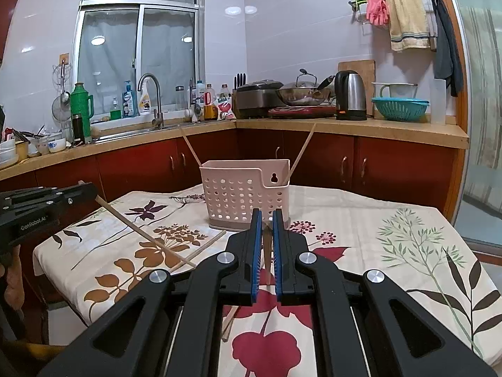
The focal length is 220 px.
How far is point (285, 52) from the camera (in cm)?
153.7
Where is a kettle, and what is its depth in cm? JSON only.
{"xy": [348, 83], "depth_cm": 85.2}
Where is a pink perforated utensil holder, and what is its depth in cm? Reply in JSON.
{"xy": [236, 186], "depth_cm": 43.0}
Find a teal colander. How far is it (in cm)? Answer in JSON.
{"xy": [394, 108], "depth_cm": 84.2}
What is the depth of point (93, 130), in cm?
101.1
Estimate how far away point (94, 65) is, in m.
1.162
